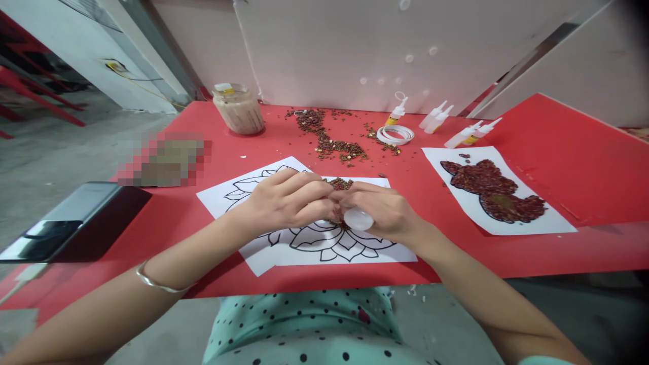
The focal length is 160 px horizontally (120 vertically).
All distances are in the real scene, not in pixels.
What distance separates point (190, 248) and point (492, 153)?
0.681 m

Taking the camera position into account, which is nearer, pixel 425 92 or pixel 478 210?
pixel 478 210

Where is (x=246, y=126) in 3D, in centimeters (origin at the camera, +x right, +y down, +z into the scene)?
(-18.2, -16.6, 35.7)

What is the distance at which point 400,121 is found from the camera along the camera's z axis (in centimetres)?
52.7

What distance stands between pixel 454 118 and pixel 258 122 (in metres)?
0.644

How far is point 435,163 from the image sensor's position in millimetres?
398

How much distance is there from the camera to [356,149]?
0.395 m

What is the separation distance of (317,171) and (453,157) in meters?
0.366

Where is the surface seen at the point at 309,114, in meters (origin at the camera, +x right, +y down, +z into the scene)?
(-0.052, -0.268, 0.477)

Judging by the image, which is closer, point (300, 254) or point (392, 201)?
point (392, 201)

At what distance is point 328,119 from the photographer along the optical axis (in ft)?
1.572

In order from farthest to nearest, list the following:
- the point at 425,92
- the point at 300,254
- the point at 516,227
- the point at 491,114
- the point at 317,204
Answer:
the point at 491,114
the point at 425,92
the point at 516,227
the point at 300,254
the point at 317,204

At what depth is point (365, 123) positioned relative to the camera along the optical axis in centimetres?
48.8

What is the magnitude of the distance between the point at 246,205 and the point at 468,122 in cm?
76.4

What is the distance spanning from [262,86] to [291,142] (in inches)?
9.96

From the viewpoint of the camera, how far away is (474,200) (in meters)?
0.336

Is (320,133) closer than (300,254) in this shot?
No

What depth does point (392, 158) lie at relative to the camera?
0.395 meters

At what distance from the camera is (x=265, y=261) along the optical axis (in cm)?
22.1

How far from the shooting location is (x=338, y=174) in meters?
0.341

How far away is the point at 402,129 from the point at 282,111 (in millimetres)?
359

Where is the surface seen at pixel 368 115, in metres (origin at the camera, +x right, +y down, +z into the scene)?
(0.137, -0.291, 0.524)

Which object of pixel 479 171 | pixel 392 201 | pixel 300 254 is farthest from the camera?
pixel 479 171
